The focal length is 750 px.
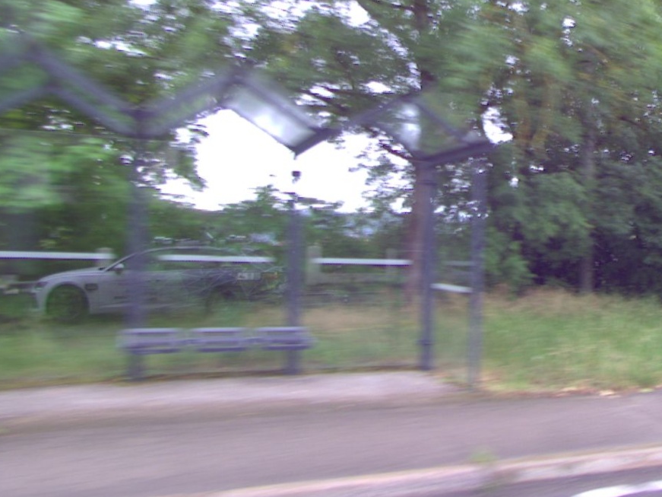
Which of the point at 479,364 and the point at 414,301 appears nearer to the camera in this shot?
the point at 479,364

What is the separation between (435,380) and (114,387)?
3.03 meters

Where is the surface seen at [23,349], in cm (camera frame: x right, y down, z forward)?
(-329, 108, 910)

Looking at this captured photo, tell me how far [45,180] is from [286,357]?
3575 mm

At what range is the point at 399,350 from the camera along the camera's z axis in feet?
30.2

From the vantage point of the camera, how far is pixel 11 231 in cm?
1034

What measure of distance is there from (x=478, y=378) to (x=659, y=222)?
34.2 ft

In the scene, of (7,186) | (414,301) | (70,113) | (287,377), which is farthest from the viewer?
(414,301)

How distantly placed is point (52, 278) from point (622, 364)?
312 inches

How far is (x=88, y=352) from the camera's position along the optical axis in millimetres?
8505

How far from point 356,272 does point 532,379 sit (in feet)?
18.3

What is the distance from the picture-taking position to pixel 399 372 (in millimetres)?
8180

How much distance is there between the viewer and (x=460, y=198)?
63.2 ft

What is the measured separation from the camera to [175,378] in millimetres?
7896

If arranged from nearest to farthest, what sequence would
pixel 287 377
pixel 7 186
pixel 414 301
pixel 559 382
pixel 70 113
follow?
pixel 559 382
pixel 287 377
pixel 7 186
pixel 70 113
pixel 414 301

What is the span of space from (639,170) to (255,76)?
1086 cm

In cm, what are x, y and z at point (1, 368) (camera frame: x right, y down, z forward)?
(-321, 116, 832)

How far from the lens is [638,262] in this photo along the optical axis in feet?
64.5

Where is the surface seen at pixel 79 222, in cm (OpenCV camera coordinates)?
(-314, -31, 1055)

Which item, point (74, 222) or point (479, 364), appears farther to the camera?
point (74, 222)

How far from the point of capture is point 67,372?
27.1 feet

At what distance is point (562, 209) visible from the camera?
13487mm

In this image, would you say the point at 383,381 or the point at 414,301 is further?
the point at 414,301
